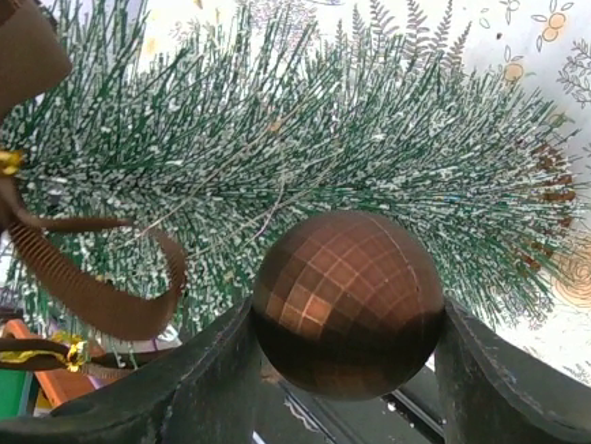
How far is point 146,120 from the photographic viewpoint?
0.542 ft

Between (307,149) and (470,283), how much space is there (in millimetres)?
109

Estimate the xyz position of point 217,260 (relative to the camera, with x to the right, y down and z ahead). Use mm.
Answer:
(-26, 13, 184)

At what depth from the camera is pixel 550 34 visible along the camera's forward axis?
30.0 cm

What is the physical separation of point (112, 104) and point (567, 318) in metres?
0.26

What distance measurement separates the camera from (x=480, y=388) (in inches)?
3.12

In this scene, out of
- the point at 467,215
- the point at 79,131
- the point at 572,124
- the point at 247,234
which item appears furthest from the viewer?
the point at 572,124

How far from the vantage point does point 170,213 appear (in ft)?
0.58

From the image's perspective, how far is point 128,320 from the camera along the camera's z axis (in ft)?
0.36

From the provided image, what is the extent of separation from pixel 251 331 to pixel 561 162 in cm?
24.4

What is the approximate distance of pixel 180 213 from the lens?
0.585 ft

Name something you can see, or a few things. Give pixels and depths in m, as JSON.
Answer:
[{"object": "brown bauble", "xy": [350, 292], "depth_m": 0.117}]

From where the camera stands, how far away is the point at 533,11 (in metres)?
0.31

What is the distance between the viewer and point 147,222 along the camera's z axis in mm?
172

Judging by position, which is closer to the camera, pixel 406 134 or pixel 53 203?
pixel 53 203

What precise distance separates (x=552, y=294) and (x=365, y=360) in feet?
0.72

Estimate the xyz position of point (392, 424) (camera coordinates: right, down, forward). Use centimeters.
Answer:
(7.0, 14.6, 37.3)

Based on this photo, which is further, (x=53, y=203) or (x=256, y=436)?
(x=53, y=203)
